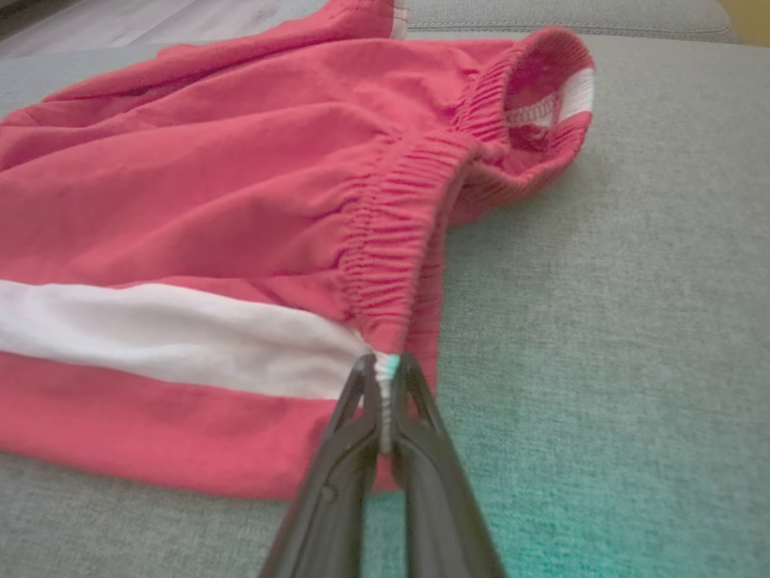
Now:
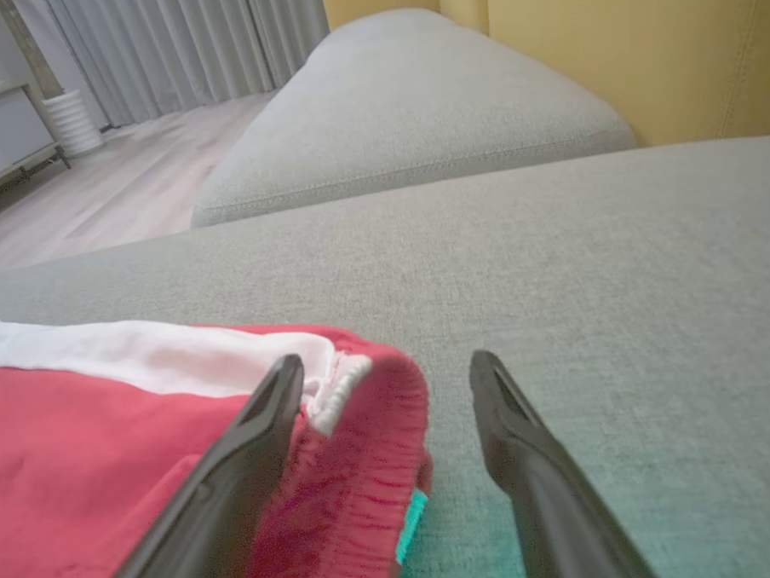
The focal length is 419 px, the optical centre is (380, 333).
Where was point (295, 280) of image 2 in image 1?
hidden
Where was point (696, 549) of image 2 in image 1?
[760, 287]
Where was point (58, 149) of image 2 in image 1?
out of view
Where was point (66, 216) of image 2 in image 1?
[102, 40]
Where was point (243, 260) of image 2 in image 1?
hidden
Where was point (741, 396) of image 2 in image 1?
out of view
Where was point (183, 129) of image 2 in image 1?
out of view
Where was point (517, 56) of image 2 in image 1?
out of view
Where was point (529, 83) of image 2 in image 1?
out of view
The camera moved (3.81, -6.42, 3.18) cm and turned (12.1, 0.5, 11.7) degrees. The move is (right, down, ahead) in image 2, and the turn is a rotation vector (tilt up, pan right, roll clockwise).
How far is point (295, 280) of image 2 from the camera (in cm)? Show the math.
In image 1: hidden, so can't triangulate
Depth ≈ 22.1 cm
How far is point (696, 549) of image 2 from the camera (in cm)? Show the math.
In image 1: (760, 287)
Lens distortion: too large to triangulate
Depth ≈ 10.0 cm
